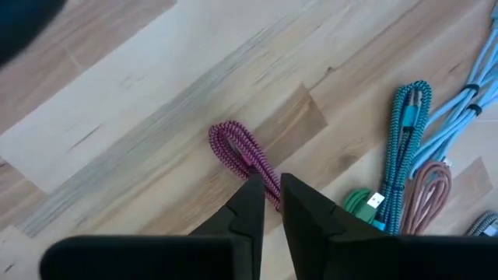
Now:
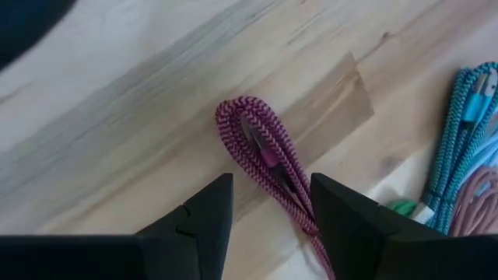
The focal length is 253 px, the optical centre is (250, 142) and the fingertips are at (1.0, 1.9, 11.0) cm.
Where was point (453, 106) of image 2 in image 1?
[393, 116]
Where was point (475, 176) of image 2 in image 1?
[423, 168]
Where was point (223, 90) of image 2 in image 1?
[215, 117]
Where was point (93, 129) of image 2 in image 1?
[137, 145]
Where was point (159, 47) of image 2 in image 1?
[173, 94]
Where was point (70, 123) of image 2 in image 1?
[124, 143]
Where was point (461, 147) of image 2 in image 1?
[404, 146]
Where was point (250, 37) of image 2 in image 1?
[230, 82]
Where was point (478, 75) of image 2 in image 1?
[408, 91]
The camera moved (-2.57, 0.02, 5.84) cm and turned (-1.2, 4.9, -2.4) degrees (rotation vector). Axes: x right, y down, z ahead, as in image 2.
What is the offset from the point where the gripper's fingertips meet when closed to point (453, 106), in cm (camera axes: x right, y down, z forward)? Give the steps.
Same point in image 1: (393, 116)
Lens distortion: small
Without the rotation = (393, 116) rotated by (1.2, -4.9, 2.4) degrees = (367, 117)
Disparity in x = 367 − 453 = -86 px
Pixels from centre = 367 − 250 = 117 px
Depth = (focal length × move right − pixels from centre × move ahead) / disparity = (253 × (-2.57) − 117 × 5.84) / (-86) = (-650.21 − 683.28) / (-86) = -1333.49 / (-86) = 15.5 cm
Right of the camera ≈ 12.6 cm
Down from the camera ≈ -2.2 cm
Offset = (right, down, depth) − fingertips = (12.6, -2.2, 15.5) − (1.0, 1.9, 11.0) = (11.6, -4.1, 4.5) cm
Would the fingertips close on that exact spot? no
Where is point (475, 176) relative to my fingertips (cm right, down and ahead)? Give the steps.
Same point in image 1: (423, 168)
Lens distortion: small
Without the rotation = (423, 168) rotated by (1.2, -4.9, 2.4) degrees = (392, 168)
Disparity in x = 392 − 475 = -83 px
Pixels from centre = 392 − 250 = 142 px
Depth = (focal length × move right − pixels from centre × move ahead) / disparity = (253 × (-2.57) − 142 × 5.84) / (-83) = (-650.21 − 829.28) / (-83) = -1479.49 / (-83) = 17.8 cm
Right of the camera ≈ 16.1 cm
Down from the camera ≈ 2.5 cm
Offset = (right, down, depth) − fingertips = (16.1, 2.5, 17.8) − (1.0, 1.9, 11.0) = (15.1, 0.6, 6.8) cm
Would the fingertips close on that exact spot? no
